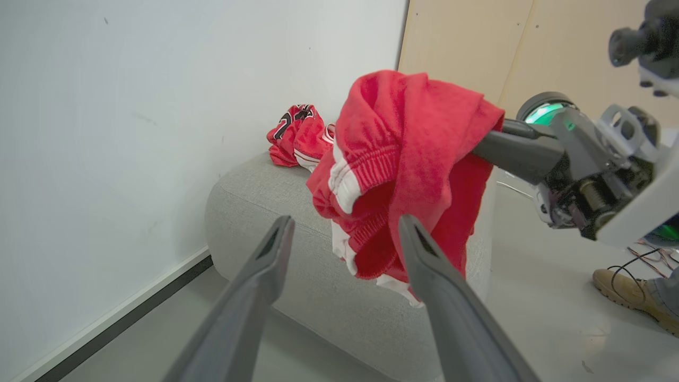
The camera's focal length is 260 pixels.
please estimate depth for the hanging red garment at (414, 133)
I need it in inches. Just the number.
5.1
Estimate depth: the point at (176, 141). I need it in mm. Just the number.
553
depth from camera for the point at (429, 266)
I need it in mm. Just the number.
78
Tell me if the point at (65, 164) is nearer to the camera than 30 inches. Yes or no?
Yes.
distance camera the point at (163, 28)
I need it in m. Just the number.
0.458
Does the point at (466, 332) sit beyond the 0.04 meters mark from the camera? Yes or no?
Yes.
